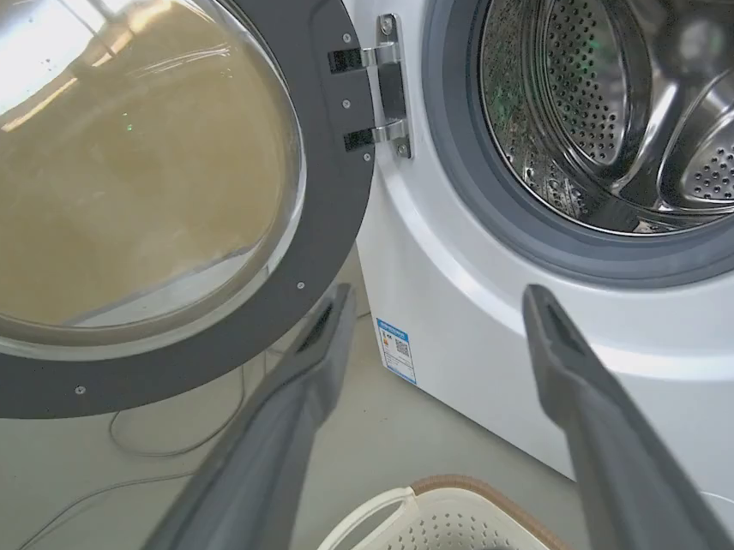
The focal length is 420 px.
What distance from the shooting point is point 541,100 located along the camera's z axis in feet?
2.256

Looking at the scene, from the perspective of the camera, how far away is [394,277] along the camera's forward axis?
1.861 ft

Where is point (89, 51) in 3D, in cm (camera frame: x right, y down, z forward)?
(-19.9, -16.2, 32.8)

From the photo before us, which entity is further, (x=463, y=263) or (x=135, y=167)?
(x=463, y=263)

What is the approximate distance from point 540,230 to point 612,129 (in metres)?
0.361

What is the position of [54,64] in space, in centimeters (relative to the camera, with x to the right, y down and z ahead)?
(-22.0, -14.9, 32.3)

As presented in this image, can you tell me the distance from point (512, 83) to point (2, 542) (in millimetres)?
1001

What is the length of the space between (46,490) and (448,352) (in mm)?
642

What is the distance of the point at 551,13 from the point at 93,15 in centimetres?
61.6

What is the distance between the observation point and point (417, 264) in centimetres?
51.6

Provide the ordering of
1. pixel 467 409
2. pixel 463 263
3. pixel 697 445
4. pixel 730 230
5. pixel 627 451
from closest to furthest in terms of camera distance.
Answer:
pixel 627 451, pixel 730 230, pixel 697 445, pixel 463 263, pixel 467 409

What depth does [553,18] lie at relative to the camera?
0.624 m

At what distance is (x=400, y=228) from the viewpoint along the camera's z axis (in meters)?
0.508

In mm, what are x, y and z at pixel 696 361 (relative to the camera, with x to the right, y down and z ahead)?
(274, 73, 311)

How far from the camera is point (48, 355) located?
0.381 metres

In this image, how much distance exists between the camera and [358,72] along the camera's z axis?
403 mm

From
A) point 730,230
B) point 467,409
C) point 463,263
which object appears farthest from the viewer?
point 467,409

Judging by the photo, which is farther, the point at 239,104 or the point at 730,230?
the point at 239,104

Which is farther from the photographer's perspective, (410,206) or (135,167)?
(410,206)

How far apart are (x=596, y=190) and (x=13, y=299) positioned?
2.492ft

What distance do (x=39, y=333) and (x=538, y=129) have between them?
711mm

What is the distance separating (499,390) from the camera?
512 mm

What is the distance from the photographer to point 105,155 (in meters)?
0.359
